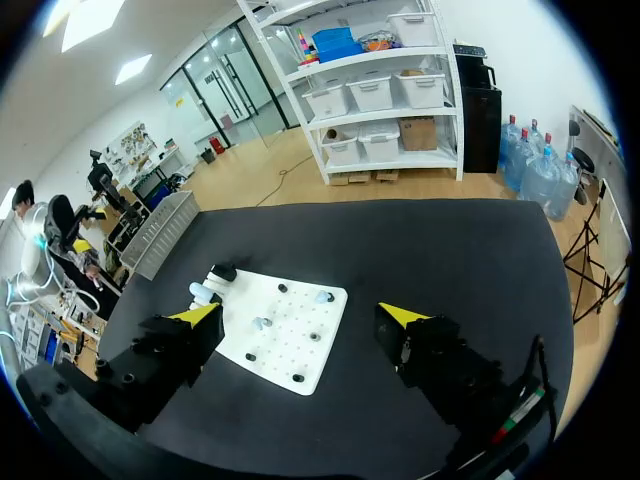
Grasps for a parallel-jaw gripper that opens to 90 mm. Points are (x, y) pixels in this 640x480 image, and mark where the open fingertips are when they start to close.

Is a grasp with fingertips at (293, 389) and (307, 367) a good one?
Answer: Yes

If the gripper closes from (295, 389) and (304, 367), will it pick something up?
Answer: Yes

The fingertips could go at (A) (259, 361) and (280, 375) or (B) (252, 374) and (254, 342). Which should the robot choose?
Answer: B

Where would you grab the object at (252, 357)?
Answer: [[251, 368], [254, 348]]

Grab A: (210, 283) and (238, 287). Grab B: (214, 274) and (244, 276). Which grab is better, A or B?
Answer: B

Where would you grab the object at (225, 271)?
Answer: [[213, 276], [242, 277]]

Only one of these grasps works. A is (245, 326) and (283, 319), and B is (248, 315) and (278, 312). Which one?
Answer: A

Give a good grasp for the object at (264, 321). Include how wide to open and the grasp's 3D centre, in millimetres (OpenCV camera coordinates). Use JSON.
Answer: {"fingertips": [[245, 326], [283, 320]], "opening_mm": 67, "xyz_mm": [-66, 136, 294]}

